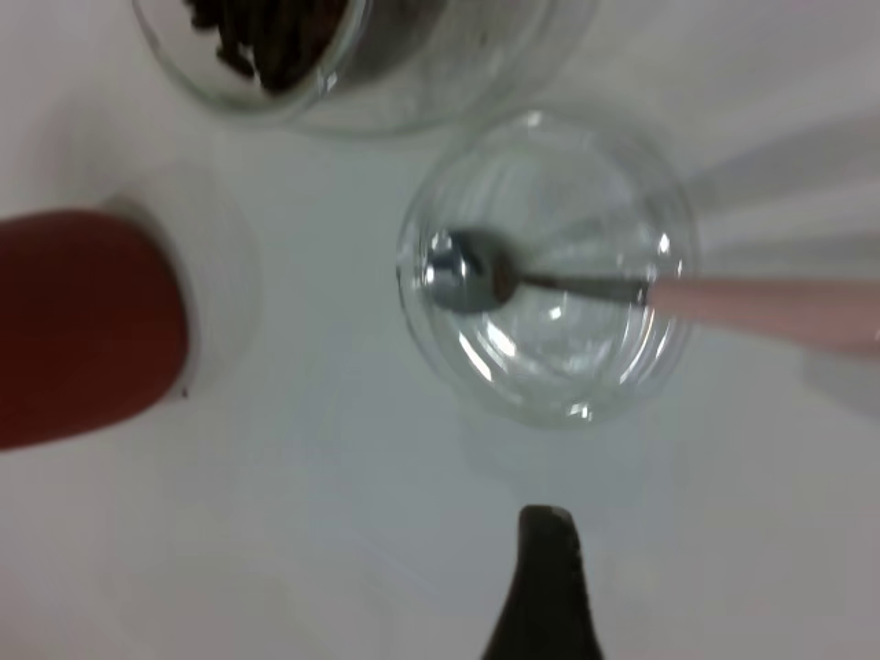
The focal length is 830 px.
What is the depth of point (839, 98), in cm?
18.4
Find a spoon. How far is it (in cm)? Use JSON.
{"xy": [472, 275], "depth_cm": 25.7}
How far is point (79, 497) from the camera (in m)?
0.460
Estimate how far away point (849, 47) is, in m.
0.180
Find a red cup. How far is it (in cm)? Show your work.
Position in the image: (92, 315)
Edges: (94, 212), (94, 429)
Size in pixels = 429 - 212 = 217 px
True size ≈ 9.0 cm
Distance = focal length × true size / size in pixels = 830 × 9.0 / 217 = 34.4 cm
